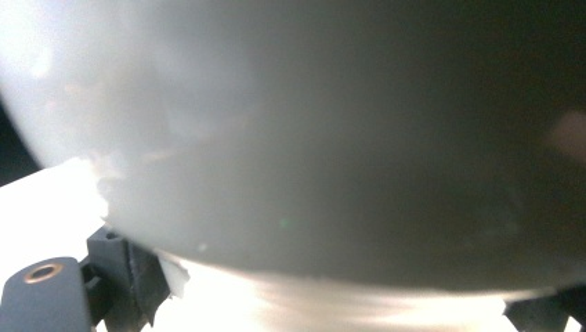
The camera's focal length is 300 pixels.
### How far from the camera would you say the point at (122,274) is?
7 cm

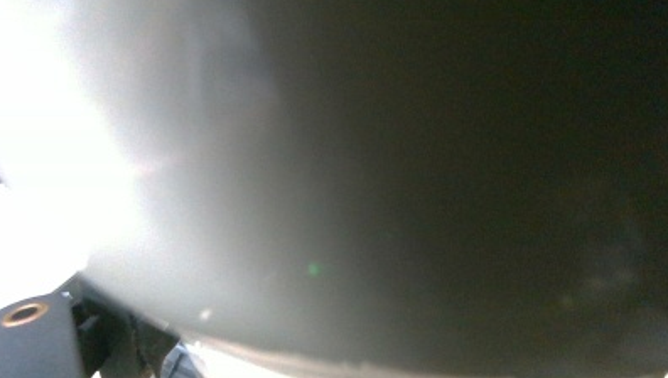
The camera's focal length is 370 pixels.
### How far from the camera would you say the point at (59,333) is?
6 cm

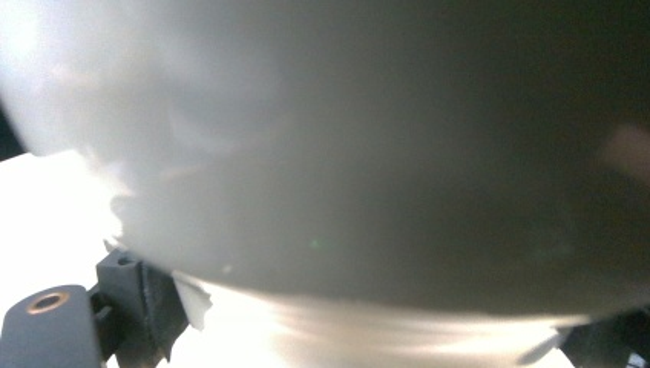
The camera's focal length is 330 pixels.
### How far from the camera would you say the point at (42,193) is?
47 cm

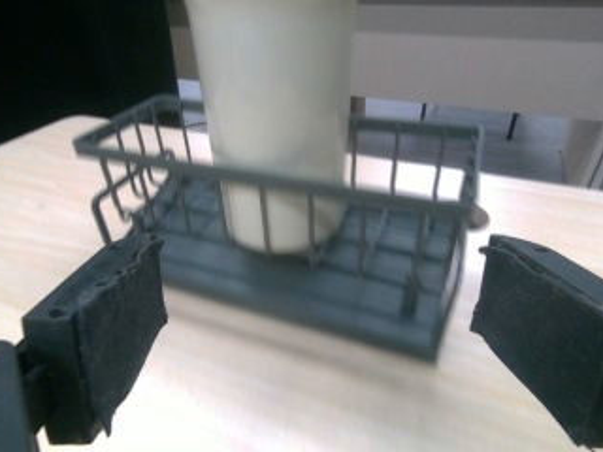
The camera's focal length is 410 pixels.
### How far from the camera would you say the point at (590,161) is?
142 cm

